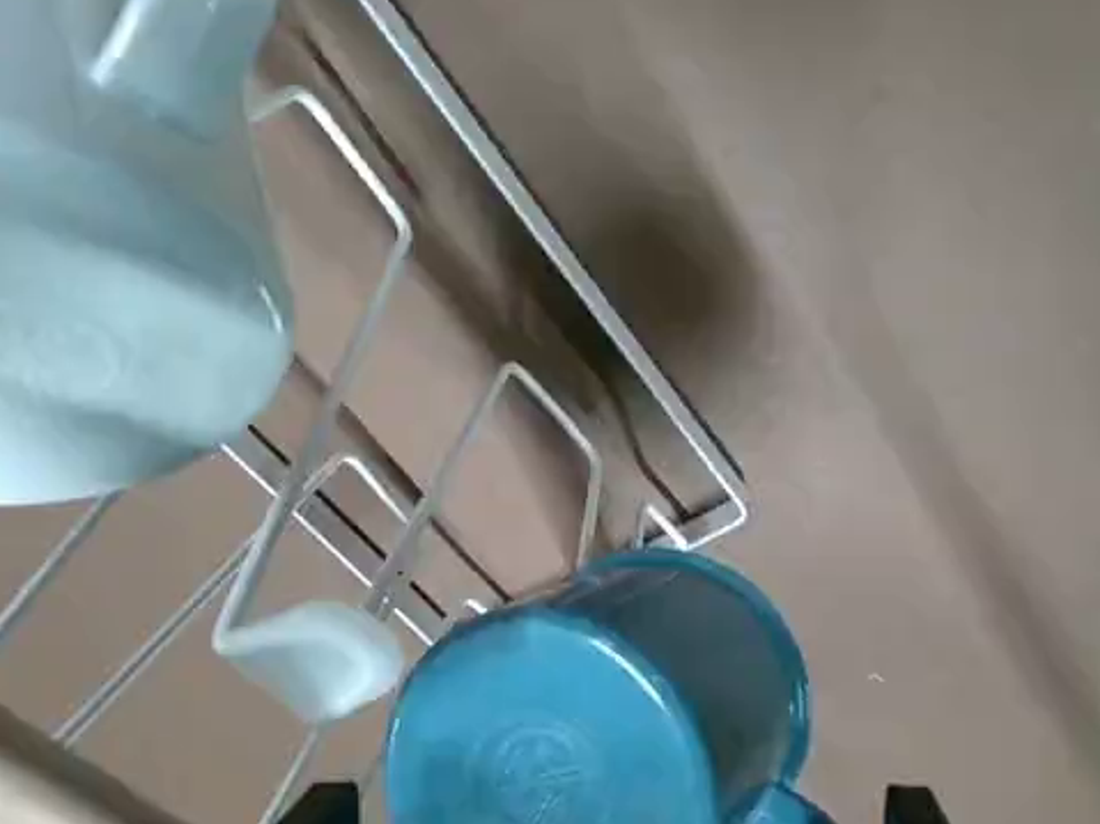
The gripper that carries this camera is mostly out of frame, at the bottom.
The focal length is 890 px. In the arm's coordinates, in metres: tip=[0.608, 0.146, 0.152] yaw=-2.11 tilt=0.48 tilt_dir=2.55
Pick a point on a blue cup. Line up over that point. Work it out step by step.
Blue cup: pixel (595, 733)
Spot straight below the gripper: (627, 798)
Offset right in the image ≈ -0.004 m
Offset up in the image ≈ 0.016 m
Image right, in the arm's axes = (cos(yaw), sin(yaw)) = (cos(-2.11), sin(-2.11)) = (-0.513, -0.858)
Image up, in the arm's axes = (-sin(yaw), cos(yaw)) = (0.858, -0.513)
Move = offset right * image right + offset up * image up = -0.004 * (-0.513, -0.858) + 0.016 * (0.858, -0.513) = (0.016, -0.005) m
Target = tip + move = (0.608, 0.146) + (0.016, -0.005) = (0.624, 0.141) m
Distance to move = sqrt(0.016^2 + (-0.005)^2) = 0.017 m
Lined up to begin with (within 0.02 m)? 0.017 < 0.02, so yes
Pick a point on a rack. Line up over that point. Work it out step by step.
Rack: pixel (10, 779)
Spot straight below the gripper: (627, 798)
Offset right in the image ≈ -0.083 m
Offset up in the image ≈ 0.031 m
Image right, in the arm's axes = (cos(yaw), sin(yaw)) = (cos(-2.11), sin(-2.11)) = (-0.513, -0.858)
Image up, in the arm's axes = (-sin(yaw), cos(yaw)) = (0.858, -0.513)
Move = offset right * image right + offset up * image up = -0.083 * (-0.513, -0.858) + 0.031 * (0.858, -0.513) = (0.069, 0.055) m
Target = tip + move = (0.608, 0.146) + (0.069, 0.055) = (0.677, 0.201) m
Distance to move = sqrt(0.069^2 + 0.055^2) = 0.088 m
Lined up to begin with (within 0.02 m)? 0.088 >= 0.02, so no
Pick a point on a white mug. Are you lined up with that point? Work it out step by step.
White mug: pixel (115, 320)
Spot straight below the gripper: (627, 798)
Offset right in the image ≈ -0.054 m
Offset up in the image ≈ 0.091 m
Image right, in the arm's axes = (cos(yaw), sin(yaw)) = (cos(-2.11), sin(-2.11)) = (-0.513, -0.858)
Image up, in the arm's axes = (-sin(yaw), cos(yaw)) = (0.858, -0.513)
Move = offset right * image right + offset up * image up = -0.054 * (-0.513, -0.858) + 0.091 * (0.858, -0.513) = (0.106, 0.000) m
Target = tip + move = (0.608, 0.146) + (0.106, 0.000) = (0.714, 0.146) m
Distance to move = sqrt(0.106^2 + 0.000^2) = 0.106 m
Lined up (within 0.02 m)? 0.106 >= 0.02, so no
